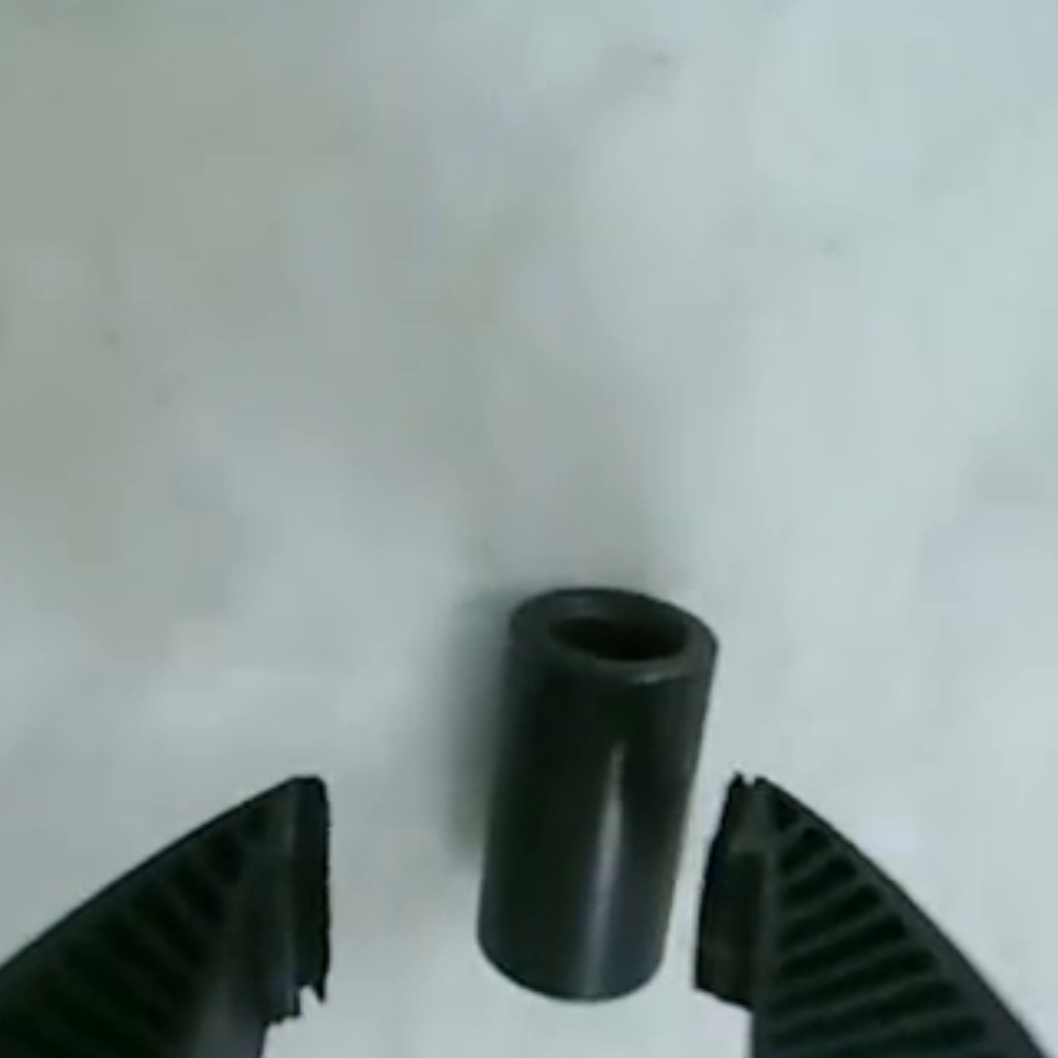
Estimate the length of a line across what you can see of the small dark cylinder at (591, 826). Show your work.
Real span: about 4.0 cm
Opposite edges: (572, 1000), (618, 590)
Apparent span = sqrt((618 - 572)^2 + (1000 - 590)^2) = 413 px
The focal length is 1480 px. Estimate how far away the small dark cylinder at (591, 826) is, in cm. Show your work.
Distance from the camera = focal length * real span / apparent span = 1480 * 4.0 / 413 = 14.3 cm
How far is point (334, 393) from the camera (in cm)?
13.9
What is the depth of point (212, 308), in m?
0.135
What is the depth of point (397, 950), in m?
0.167
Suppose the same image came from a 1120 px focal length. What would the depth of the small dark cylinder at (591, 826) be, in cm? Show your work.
Distance from the camera = focal length * real span / apparent span = 1120 * 4.0 / 413 = 10.8 cm
